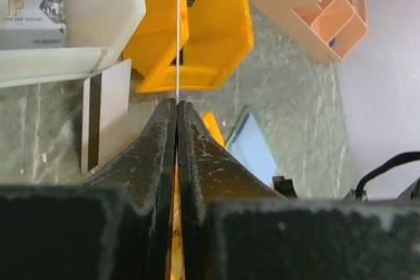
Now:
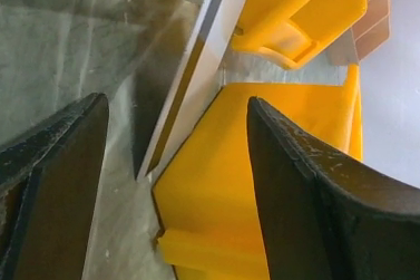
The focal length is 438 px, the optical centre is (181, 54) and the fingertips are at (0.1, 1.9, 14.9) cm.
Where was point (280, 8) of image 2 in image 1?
[157, 65]
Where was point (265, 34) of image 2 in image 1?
[153, 81]
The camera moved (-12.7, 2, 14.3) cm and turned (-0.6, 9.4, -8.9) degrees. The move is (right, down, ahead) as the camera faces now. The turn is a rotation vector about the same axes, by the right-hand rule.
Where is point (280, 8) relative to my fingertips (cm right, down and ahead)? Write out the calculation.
Same point in image 1: (157, 65)
Lens distortion: small
Without the rotation = (157, 65) rotated by (0.6, -9.4, 8.9) degrees = (83, 51)
Shift in x = 83 − 280 = -197 px
Pixels from centre = 83 − 181 = -98 px
Depth = (focal length × move right − pixels from centre × move ahead) ÷ shift = (438 × (-12.7) − (-98) × 14.3) ÷ (-197) = (-5562.6 − (-1401.4)) ÷ (-197) = -4161.2 ÷ (-197) = 21.1 cm
Right of the camera = (x − centre x) × depth ÷ focal length = (280 − 181) × 21.1 ÷ 438 = 4.8 cm
Down from the camera = (y − centre y) × depth ÷ focal length = (8 − 54) × 21.1 ÷ 438 = -2.2 cm
From the fingertips = (right, down, depth) − fingertips = (4.8, -2.2, 21.1) − (0.1, 1.9, 14.9) = (4.7, -4.1, 6.2) cm
If I closed now, would that point be between the fingertips? no
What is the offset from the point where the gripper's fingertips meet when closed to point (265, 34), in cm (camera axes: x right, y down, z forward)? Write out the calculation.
Same point in image 1: (153, 81)
Lens distortion: small
Without the rotation = (153, 81) rotated by (0.6, -9.4, 8.9) degrees = (76, 67)
Shift in x = 76 − 265 = -189 px
Pixels from centre = 76 − 181 = -105 px
Depth = (focal length × move right − pixels from centre × move ahead) ÷ shift = (438 × (-12.7) − (-105) × 14.3) ÷ (-189) = (-5562.6 − (-1501.5)) ÷ (-189) = -4061.1 ÷ (-189) = 21.5 cm
Right of the camera = (x − centre x) × depth ÷ focal length = (265 − 181) × 21.5 ÷ 438 = 4.1 cm
Down from the camera = (y − centre y) × depth ÷ focal length = (34 − 54) × 21.5 ÷ 438 = -1.0 cm
From the fingertips = (right, down, depth) − fingertips = (4.1, -1.0, 21.5) − (0.1, 1.9, 14.9) = (4.0, -2.9, 6.6) cm
If I closed now, would that point be between the fingertips? no
